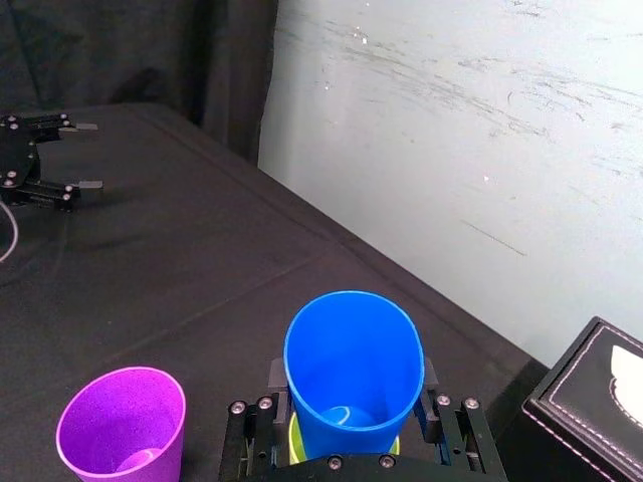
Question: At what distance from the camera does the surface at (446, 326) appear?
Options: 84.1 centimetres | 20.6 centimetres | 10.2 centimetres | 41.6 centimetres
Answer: 41.6 centimetres

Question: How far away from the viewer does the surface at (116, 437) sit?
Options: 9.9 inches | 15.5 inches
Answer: 9.9 inches

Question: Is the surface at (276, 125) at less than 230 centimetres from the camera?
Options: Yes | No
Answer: Yes

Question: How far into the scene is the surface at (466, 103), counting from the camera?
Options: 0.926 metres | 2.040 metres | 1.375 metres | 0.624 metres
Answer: 0.624 metres

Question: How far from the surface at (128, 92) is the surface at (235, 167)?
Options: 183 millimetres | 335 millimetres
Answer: 335 millimetres

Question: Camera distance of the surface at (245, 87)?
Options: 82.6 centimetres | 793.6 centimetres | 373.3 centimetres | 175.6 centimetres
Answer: 82.6 centimetres

